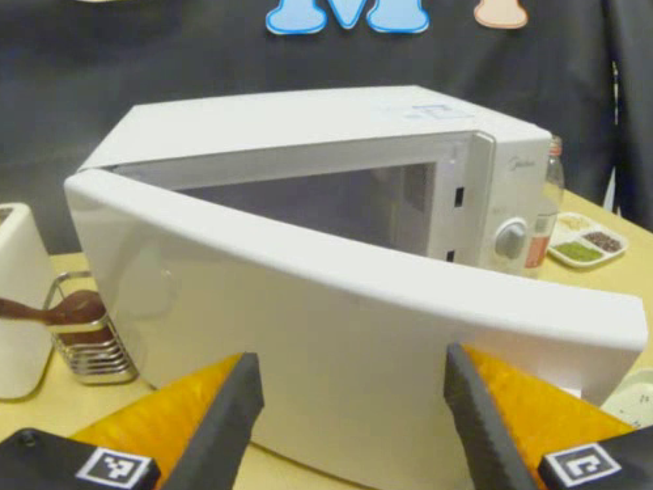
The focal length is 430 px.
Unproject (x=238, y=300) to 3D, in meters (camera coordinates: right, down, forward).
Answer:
(-0.043, 0.032, 0.200)

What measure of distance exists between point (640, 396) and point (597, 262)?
1.005 ft

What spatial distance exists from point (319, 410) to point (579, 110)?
3.748 ft

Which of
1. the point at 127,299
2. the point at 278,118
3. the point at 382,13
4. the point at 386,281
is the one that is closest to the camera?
the point at 386,281

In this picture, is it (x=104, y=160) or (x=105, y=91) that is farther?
(x=105, y=91)

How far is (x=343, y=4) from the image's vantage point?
644 mm

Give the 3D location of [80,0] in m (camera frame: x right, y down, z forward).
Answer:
(-0.397, -0.404, 0.447)

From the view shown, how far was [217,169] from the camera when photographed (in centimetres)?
29.9

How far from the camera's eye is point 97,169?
265 mm

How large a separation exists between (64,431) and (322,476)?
0.845 feet

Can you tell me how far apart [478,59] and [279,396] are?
2.971ft

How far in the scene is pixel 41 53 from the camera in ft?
1.51

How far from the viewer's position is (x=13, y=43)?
42.6cm

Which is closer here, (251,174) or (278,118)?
(251,174)

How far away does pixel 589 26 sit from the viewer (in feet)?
2.70

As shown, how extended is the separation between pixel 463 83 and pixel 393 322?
85.4 centimetres

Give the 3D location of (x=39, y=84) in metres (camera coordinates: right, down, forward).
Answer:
(-0.458, -0.258, 0.486)

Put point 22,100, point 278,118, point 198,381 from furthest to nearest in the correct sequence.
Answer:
point 22,100 → point 278,118 → point 198,381

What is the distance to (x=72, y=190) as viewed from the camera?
0.25 meters

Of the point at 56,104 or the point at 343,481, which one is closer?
the point at 343,481

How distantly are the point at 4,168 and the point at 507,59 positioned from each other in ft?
3.63

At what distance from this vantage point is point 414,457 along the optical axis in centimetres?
21.2

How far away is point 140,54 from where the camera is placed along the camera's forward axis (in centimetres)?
54.7
